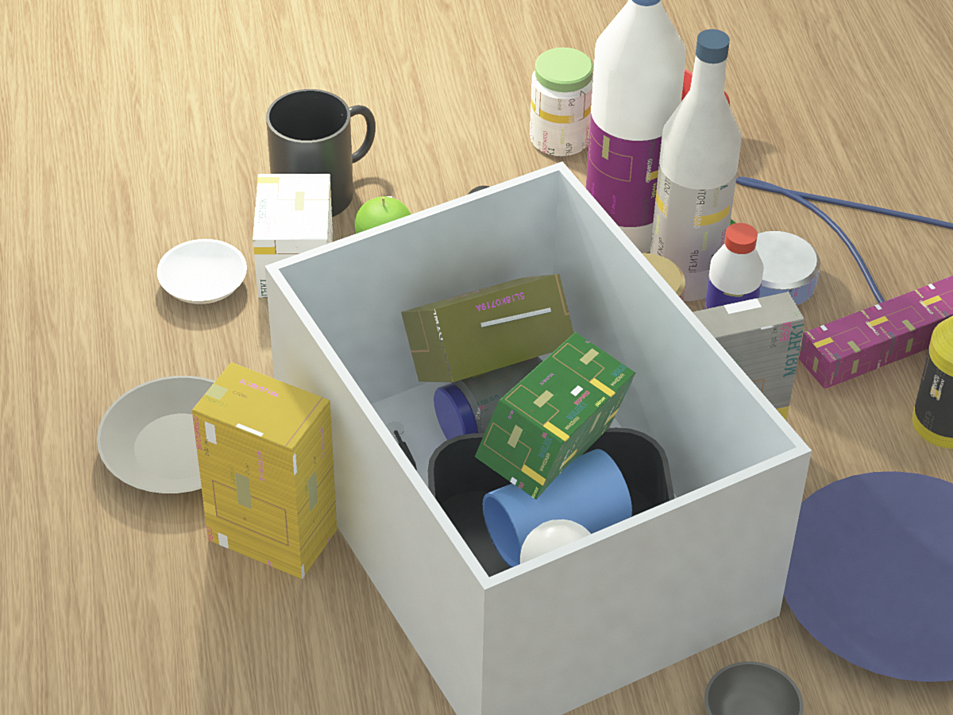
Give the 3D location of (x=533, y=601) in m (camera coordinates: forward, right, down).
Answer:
(1.620, 0.044, 0.190)

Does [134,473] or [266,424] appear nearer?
[266,424]

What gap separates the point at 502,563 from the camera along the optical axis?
6.113 feet

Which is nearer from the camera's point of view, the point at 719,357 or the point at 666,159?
the point at 719,357

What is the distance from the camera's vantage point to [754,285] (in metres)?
2.00

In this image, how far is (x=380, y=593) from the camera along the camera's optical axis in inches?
72.63

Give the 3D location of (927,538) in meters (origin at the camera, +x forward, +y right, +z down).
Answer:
(1.893, 0.410, 0.164)

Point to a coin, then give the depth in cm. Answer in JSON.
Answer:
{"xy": [395, 427], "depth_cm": 197.7}

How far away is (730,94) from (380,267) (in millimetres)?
630

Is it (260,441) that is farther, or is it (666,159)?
(666,159)

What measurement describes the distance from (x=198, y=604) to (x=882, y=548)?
0.62 m

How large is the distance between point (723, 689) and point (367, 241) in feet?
1.64

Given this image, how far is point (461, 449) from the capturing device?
73.84 inches

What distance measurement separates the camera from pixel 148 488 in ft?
6.23

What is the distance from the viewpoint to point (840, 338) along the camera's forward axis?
201.8cm

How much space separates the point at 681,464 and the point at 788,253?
0.32 meters

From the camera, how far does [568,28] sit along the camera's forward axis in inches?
95.20

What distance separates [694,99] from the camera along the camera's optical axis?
1.96 m
